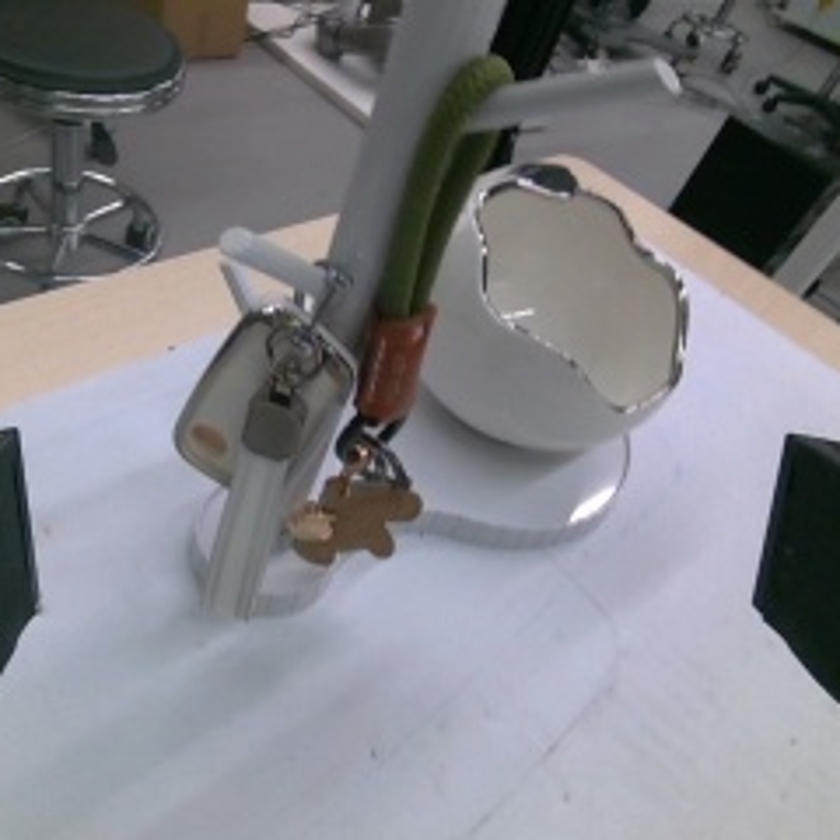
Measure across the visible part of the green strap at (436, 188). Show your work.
True size ≈ 6.6 cm
Endpoints: (383, 316), (491, 58)
Size in the image = √((491 − 383)² + (316 − 58)²) = 280 px
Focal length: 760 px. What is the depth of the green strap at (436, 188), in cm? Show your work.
Distance from the camera = focal length × true size ÷ size in the image = 760 × 6.6 ÷ 280 = 17.9 cm
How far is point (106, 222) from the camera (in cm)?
135.4
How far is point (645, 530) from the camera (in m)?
0.370
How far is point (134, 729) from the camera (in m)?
0.244
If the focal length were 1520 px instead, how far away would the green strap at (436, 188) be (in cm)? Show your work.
Distance from the camera = focal length × true size ÷ size in the image = 1520 × 6.6 ÷ 280 = 35.8 cm
